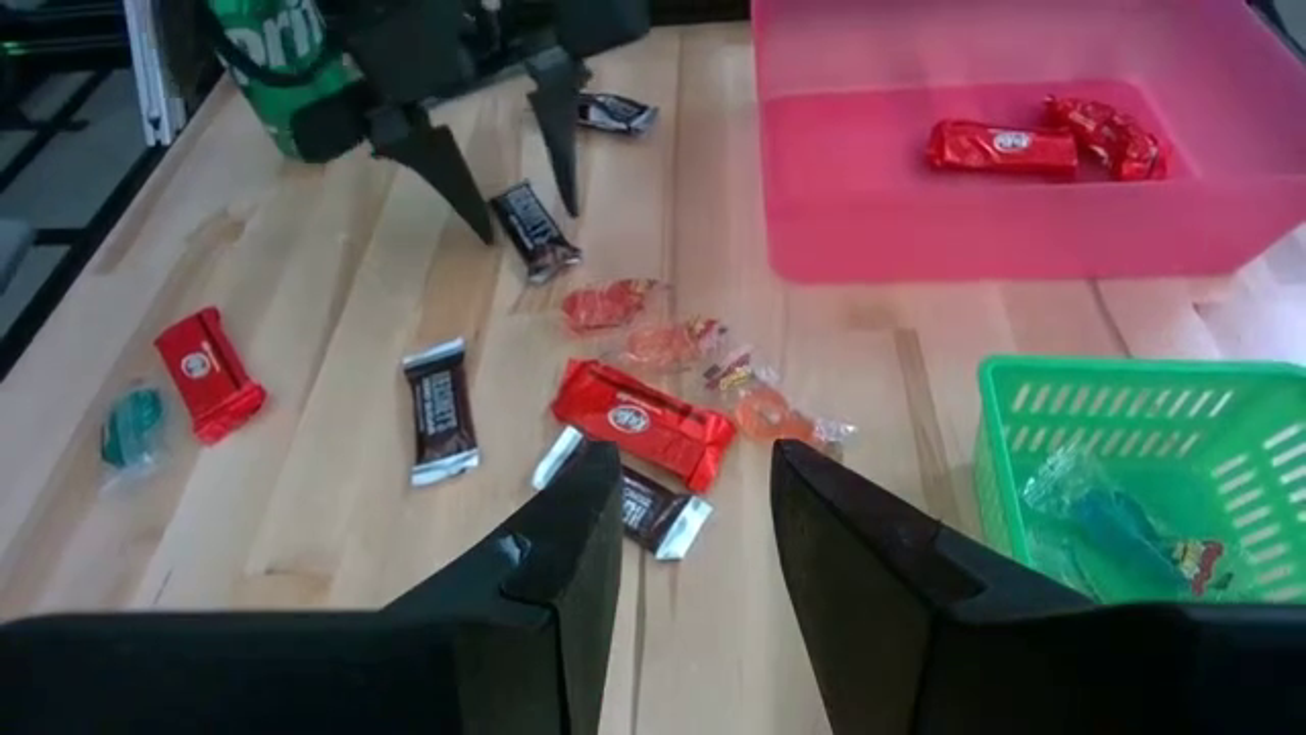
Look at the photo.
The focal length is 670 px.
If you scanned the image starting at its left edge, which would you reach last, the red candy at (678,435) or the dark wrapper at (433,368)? the red candy
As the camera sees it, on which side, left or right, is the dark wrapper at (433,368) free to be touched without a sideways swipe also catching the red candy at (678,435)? left
